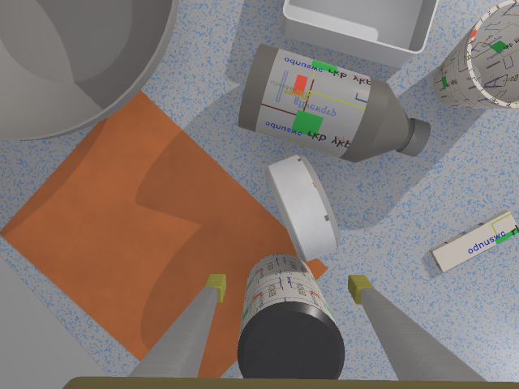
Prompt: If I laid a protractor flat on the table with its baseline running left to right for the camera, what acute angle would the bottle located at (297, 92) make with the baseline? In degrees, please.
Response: Around 17°

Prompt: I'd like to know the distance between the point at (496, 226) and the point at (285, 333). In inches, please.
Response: Around 9.5 inches

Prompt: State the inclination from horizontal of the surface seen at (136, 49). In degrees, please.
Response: Around 31°

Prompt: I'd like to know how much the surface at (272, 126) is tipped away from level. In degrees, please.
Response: Around 56°

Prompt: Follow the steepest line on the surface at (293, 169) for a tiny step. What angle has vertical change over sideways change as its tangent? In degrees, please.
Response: Around 50°

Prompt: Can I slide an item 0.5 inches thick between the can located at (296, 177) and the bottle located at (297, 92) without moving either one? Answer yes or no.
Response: No

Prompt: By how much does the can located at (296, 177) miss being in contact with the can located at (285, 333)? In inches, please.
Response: Around 0.3 inches

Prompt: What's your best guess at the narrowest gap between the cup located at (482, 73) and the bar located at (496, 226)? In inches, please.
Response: Around 4.1 inches

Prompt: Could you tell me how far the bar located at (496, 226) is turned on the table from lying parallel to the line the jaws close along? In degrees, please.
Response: Around 29°

